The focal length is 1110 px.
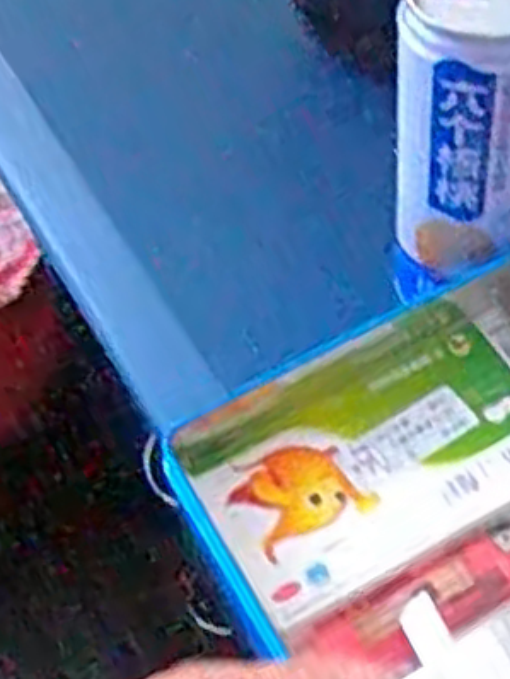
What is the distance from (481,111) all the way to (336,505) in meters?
0.134

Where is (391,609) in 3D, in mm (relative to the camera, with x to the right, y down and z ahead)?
(43, 86, 345)

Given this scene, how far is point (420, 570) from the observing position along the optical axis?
1.140ft

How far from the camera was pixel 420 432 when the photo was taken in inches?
14.82

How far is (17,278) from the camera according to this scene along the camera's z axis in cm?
84.1

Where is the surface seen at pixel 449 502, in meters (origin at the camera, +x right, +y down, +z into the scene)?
(0.064, 0.053, 0.358)

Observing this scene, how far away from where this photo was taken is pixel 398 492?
0.364 m

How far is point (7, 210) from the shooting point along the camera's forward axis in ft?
2.864

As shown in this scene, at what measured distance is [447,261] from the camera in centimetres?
40.1

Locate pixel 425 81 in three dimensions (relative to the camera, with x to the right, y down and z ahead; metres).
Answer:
(0.053, -0.079, 0.351)

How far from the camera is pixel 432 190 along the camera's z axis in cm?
37.9

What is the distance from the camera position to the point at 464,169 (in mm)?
366

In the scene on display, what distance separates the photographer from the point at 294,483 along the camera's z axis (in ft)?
1.220
